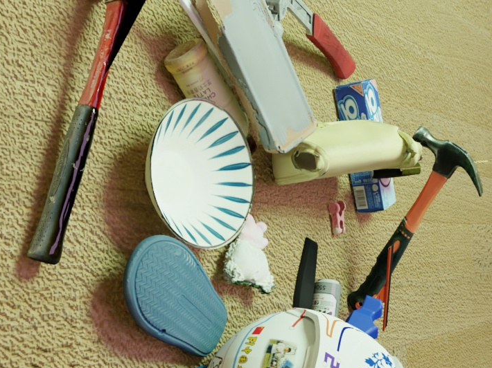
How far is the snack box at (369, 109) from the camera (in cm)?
111.1
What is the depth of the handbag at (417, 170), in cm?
103.1
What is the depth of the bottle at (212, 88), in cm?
81.3
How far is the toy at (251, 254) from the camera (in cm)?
87.2
